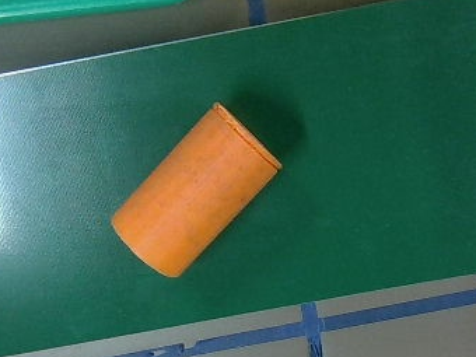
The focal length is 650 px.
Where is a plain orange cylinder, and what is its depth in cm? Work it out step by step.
Location: (220, 165)
Edge pixels: (137, 255), (250, 133)
Size in pixels = √((250 − 137)² + (255 − 133)²) = 166 px
Actual size ≈ 8.4 cm
Depth = focal length × actual size ÷ size in pixels = 650 × 8.4 ÷ 166 = 32.9 cm
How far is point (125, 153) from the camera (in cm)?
34.7
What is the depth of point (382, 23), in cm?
33.2
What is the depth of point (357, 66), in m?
0.337
